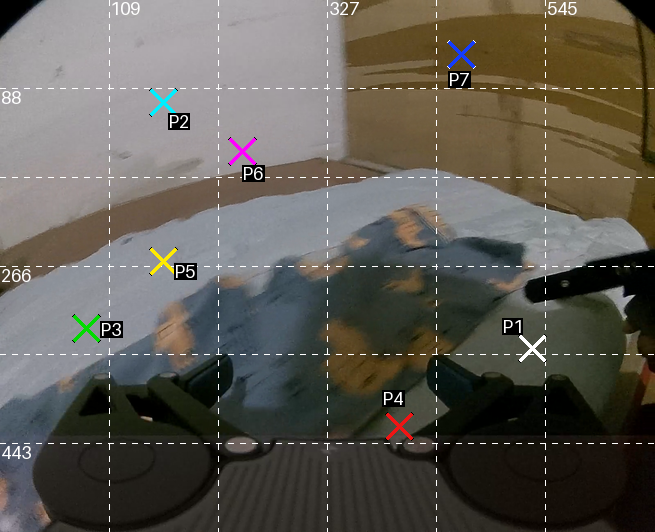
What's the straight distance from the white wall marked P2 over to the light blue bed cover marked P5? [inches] 40.9 in
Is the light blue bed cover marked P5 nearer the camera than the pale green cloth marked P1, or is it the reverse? The pale green cloth
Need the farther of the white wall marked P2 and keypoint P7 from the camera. The white wall marked P2
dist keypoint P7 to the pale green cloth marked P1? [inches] 38.4 in
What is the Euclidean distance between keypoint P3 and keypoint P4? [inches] 14.5 in
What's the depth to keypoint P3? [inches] 11.2 in
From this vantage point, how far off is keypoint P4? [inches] 6.9 in
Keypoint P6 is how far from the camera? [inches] 49.7 in
